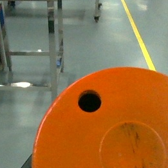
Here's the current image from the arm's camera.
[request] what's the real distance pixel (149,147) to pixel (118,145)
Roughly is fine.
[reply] Somewhere around 1 cm.
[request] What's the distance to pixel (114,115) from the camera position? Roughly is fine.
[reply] 8 cm from the camera.
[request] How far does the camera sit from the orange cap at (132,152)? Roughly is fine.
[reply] The depth is 8 cm.
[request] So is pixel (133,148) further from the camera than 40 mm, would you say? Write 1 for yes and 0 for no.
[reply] 1
